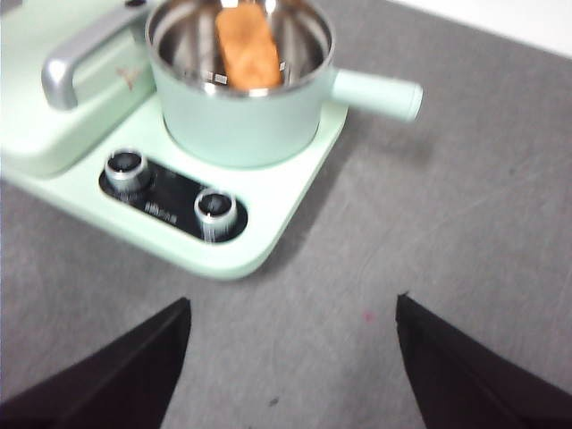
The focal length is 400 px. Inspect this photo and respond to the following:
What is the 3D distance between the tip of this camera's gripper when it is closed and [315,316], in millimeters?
235

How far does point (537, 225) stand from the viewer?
426 millimetres

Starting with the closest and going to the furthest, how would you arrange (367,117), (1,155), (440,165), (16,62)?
1. (1,155)
2. (16,62)
3. (440,165)
4. (367,117)

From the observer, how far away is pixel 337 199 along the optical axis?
423 millimetres

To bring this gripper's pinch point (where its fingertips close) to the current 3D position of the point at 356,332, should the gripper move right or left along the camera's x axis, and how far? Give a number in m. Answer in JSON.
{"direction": "right", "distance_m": 0.053}

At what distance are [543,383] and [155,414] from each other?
86mm

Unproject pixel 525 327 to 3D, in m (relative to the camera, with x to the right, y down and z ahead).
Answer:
(0.207, 0.102, 0.361)

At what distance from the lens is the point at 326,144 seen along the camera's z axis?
1.286 feet

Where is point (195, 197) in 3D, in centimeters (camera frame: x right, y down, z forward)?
(-8.3, -1.3, 34.0)

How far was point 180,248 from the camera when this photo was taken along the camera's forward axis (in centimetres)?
31.4

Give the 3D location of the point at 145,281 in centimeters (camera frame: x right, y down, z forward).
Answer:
(-12.9, 6.0, 35.4)

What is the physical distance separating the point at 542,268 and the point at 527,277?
0.021m

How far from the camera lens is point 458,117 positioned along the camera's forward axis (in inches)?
20.26

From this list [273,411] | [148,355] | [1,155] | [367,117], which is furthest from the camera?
[367,117]

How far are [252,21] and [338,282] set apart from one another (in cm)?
24.3

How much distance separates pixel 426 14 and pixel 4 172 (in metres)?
0.617

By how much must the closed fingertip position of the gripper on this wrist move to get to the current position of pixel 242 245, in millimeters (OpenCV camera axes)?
(-41, -4, 198)

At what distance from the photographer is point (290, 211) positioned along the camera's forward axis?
1.130 ft

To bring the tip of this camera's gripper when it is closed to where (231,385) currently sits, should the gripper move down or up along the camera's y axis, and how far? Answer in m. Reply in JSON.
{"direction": "down", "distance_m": 0.104}

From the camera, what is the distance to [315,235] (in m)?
0.396

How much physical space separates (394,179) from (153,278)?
0.885 ft

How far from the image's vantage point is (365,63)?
1.846 feet

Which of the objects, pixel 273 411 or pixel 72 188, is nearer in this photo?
pixel 273 411

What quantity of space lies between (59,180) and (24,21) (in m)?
0.197

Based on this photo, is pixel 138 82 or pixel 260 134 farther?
pixel 138 82

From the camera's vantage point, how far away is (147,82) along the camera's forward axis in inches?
15.44

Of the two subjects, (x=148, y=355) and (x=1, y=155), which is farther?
(x=1, y=155)
